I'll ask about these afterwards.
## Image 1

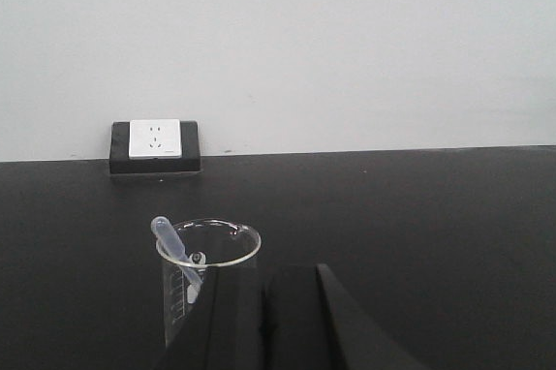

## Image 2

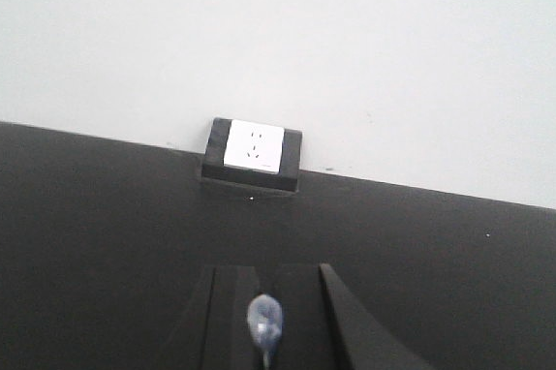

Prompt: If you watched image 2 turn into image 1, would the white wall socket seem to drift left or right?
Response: Left.

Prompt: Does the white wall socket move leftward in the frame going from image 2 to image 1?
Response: Yes.

